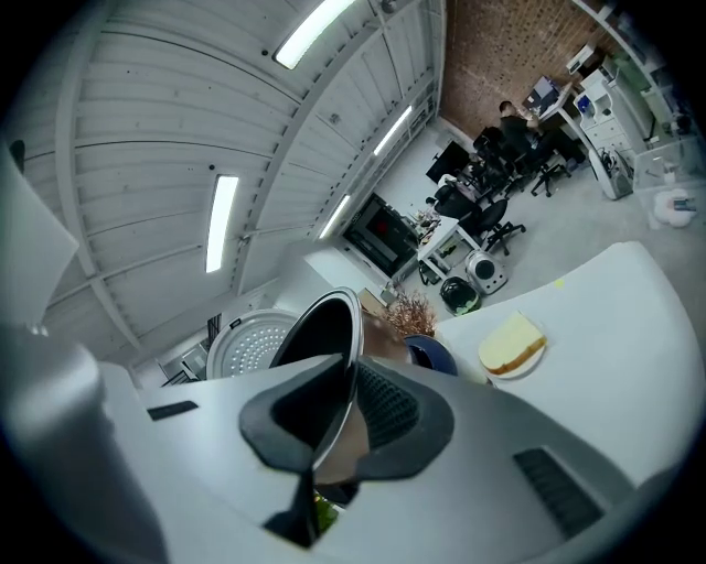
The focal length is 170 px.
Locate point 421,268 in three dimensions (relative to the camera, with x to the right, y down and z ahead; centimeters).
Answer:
(126.9, -14.5, 288.4)

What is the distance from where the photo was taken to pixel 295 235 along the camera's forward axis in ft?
11.884

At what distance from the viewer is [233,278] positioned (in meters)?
2.760

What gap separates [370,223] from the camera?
15.597 feet

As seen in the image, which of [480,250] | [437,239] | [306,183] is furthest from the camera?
[306,183]

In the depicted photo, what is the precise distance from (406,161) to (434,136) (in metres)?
1.013

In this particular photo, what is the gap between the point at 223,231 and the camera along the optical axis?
4.693 ft

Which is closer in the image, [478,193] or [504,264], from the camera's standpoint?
[504,264]

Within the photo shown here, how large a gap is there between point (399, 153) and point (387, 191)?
42.09 inches

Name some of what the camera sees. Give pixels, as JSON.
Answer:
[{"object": "small plate", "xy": [531, 365]}, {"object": "pot wall", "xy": [314, 332]}]

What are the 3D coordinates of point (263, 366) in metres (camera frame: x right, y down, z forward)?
(-0.177, 0.180, 0.282)

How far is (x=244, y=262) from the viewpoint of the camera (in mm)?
2485

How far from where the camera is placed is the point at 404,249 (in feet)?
15.376

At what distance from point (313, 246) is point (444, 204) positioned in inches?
123.00

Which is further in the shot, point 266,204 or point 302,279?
point 302,279

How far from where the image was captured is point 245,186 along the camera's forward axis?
1.682m

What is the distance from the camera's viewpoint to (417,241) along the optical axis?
2.300 metres

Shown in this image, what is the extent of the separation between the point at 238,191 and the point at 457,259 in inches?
139.15
